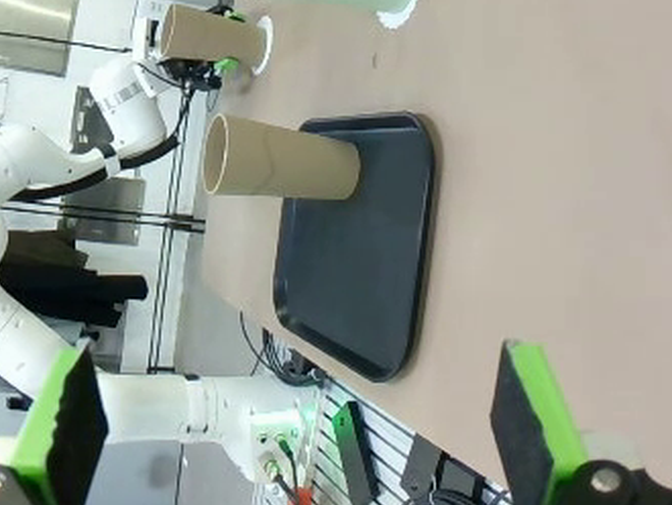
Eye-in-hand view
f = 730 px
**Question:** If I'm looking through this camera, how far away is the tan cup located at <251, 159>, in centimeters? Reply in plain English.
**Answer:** Roughly 74.2 cm.

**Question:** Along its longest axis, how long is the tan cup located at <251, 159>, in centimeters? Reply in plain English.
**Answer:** About 17.0 cm.

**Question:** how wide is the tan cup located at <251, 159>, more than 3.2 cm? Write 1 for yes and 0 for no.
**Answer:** 1

